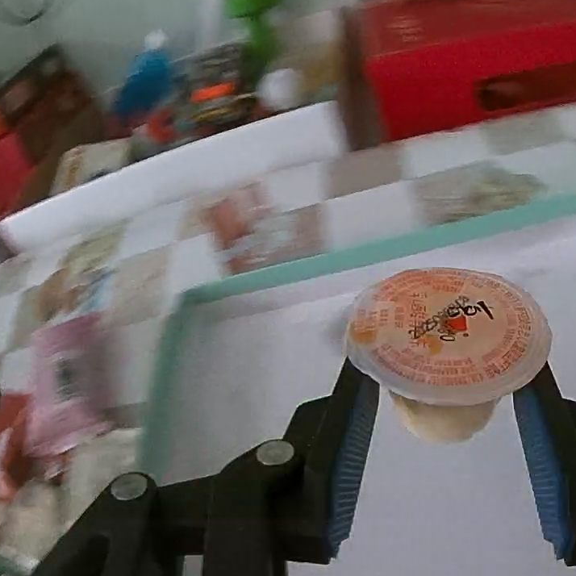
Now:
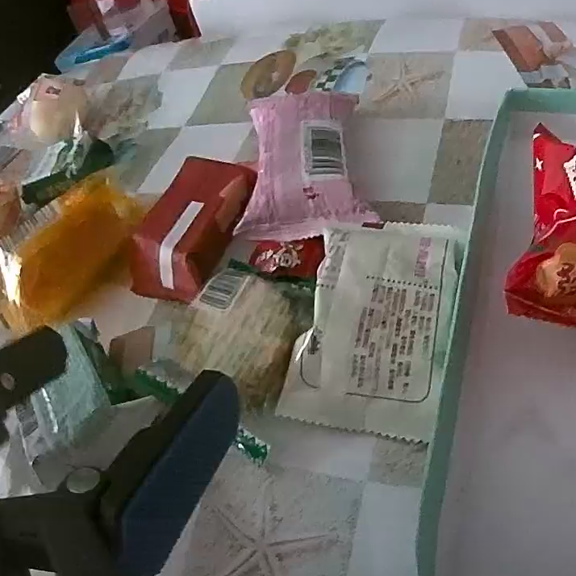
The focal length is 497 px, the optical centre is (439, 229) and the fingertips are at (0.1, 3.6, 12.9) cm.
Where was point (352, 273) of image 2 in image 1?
[82, 479]
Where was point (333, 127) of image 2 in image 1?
[71, 356]
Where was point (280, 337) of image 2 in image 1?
[54, 528]
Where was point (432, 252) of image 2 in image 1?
[129, 454]
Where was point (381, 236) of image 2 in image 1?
[101, 446]
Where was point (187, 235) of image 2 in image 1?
[4, 456]
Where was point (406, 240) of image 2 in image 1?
[114, 446]
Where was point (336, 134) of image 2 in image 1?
[74, 362]
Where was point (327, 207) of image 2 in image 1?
[73, 426]
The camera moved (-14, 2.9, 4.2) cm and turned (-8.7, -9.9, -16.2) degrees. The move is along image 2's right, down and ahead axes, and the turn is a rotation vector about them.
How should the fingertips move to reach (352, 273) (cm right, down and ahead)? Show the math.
Match in image 1: (82, 479)
Lens distortion: too large to triangulate
Depth by eye ≈ 18.5 cm
Right of the camera = (x - centre x) * depth / focal length = (352 - 439) * 18.5 / 497 = -3.2 cm
Down from the camera = (y - centre y) * depth / focal length = (273 - 229) * 18.5 / 497 = 1.6 cm
Offset = (right, down, depth) - fingertips = (-3.2, 1.6, 18.5) - (0.1, 3.6, 12.9) = (-3.3, -2.0, 5.6) cm
Between the fingers? no
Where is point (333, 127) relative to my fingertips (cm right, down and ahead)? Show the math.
Match in image 1: (71, 356)
Lens distortion: too large to triangulate
Depth by eye ≈ 23.8 cm
Right of the camera ≈ -5.3 cm
Down from the camera ≈ -5.1 cm
Offset = (right, down, depth) - fingertips = (-5.3, -5.1, 23.8) - (0.1, 3.6, 12.9) = (-5.4, -8.7, 10.9) cm
Between the fingers? no
